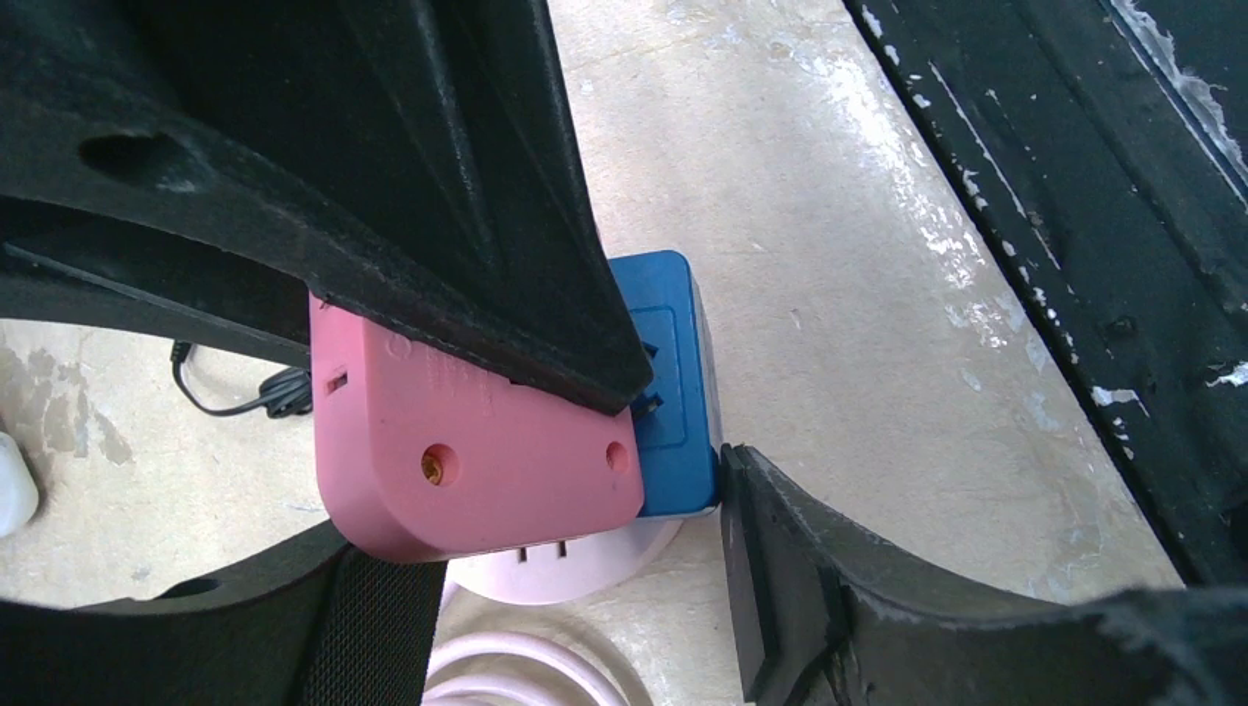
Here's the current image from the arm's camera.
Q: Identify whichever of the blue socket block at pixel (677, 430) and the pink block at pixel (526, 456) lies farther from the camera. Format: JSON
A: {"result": "blue socket block"}
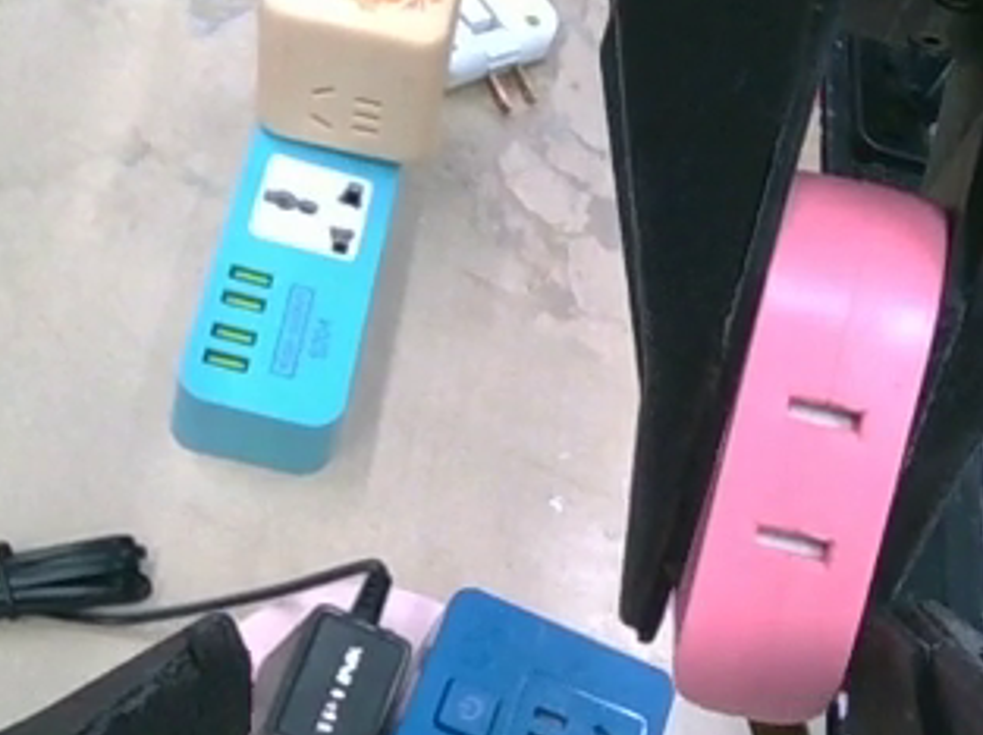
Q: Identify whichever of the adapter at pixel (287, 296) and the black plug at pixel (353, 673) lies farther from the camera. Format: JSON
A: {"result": "adapter"}
